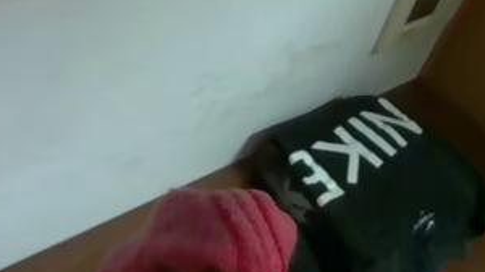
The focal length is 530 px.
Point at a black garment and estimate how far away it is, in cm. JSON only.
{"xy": [383, 191], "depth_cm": 69.5}
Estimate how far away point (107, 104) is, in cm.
51.6
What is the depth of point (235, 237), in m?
0.09
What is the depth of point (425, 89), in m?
1.03
